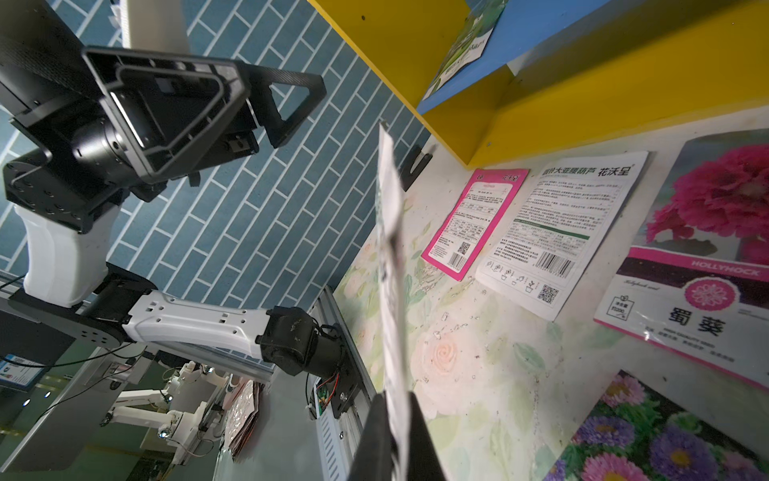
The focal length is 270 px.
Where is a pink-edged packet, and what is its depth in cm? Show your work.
Position in the image: (457, 243)
Endpoints: (440, 269), (504, 169)
Size in pixels = sqrt((504 - 440)^2 + (269 - 169)^2) = 119 px
Actual size: about 17.4 cm
Depth = focal length * actual size / size in pixels = 270 * 17.4 / 119 = 39.5 cm
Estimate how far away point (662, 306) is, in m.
0.199
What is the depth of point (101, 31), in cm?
49.7
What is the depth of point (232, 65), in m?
0.157
